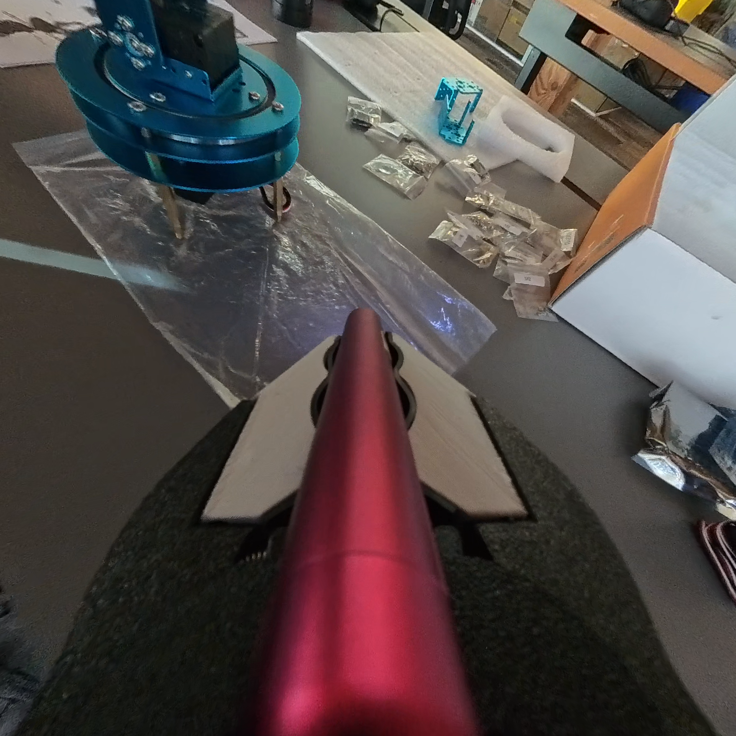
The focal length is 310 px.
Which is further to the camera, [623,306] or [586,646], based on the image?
[623,306]

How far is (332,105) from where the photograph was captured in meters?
0.349

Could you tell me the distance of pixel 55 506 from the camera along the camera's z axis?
0.436ft

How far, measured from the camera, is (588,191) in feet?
1.341

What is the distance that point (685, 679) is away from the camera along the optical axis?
162 mm

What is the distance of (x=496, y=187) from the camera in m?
0.351

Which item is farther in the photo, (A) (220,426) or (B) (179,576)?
(A) (220,426)

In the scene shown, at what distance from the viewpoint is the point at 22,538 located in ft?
0.413

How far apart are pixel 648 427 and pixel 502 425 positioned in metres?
0.215

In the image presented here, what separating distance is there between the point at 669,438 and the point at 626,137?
164.31 inches

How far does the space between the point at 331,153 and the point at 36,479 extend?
33.0 cm

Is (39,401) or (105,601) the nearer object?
(105,601)

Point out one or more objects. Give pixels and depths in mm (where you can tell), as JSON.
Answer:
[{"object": "clear plastic bag", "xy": [259, 271]}, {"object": "red screwdriver", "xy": [358, 497], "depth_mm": 53}, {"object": "loose blue bracket", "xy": [456, 107]}]

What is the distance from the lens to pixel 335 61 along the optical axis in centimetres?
39.3

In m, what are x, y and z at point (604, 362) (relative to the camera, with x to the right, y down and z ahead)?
(0.199, -0.004, 0.259)

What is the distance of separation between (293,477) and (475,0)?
16.998 ft

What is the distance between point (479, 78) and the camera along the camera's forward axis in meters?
0.490

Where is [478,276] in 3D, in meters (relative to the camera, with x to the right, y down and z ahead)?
(0.098, -0.080, 0.272)
